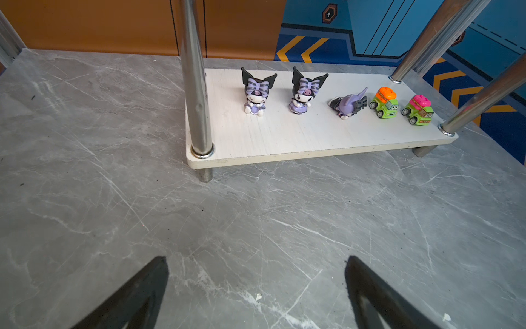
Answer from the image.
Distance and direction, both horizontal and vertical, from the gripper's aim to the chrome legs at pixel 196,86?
left: 5.4 centimetres, up: 7.0 centimetres
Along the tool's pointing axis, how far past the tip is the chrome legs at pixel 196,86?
11.0 centimetres
